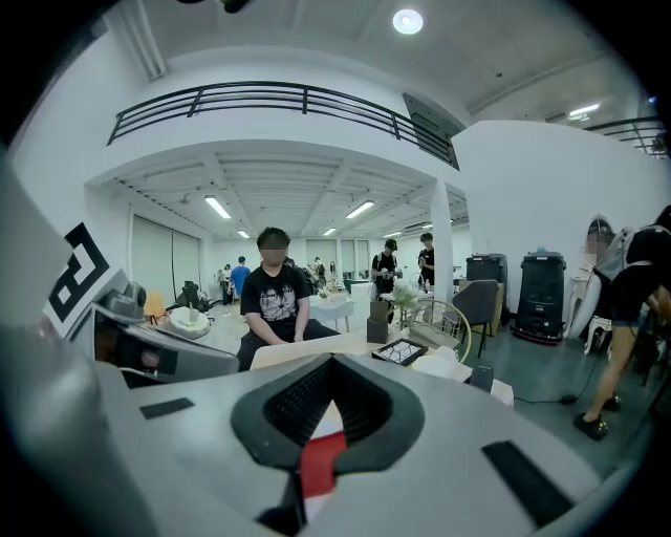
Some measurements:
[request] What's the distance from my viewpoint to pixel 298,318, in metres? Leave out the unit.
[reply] 1.012
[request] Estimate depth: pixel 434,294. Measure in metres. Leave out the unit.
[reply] 2.369
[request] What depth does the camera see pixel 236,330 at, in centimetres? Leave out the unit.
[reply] 283.9
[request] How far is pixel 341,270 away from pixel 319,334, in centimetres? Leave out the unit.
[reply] 444.1
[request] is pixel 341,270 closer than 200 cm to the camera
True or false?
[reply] False
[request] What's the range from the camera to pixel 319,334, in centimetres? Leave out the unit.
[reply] 95.3
